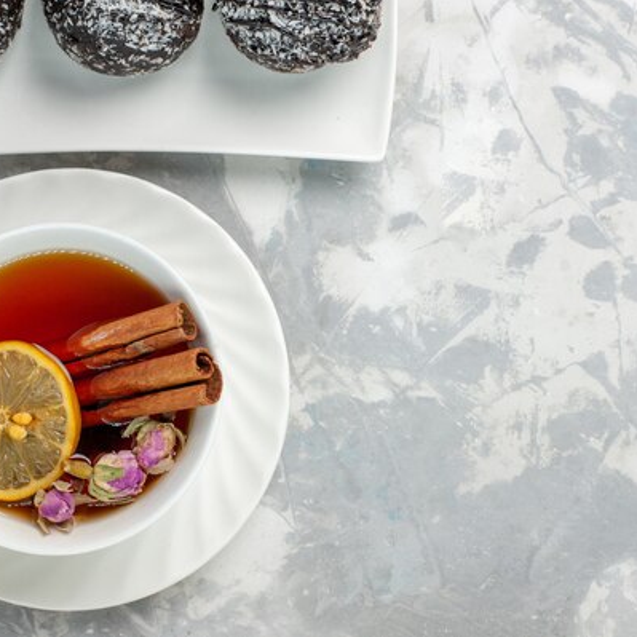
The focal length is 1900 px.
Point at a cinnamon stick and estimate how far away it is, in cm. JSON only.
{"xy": [122, 331], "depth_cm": 63.6}
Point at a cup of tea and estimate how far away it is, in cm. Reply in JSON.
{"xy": [90, 377], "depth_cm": 65.0}
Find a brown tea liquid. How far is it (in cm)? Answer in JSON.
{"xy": [50, 318], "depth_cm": 65.4}
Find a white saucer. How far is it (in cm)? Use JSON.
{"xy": [240, 396], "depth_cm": 66.0}
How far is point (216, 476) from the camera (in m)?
0.664
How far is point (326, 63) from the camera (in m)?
0.664
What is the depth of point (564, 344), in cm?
71.3
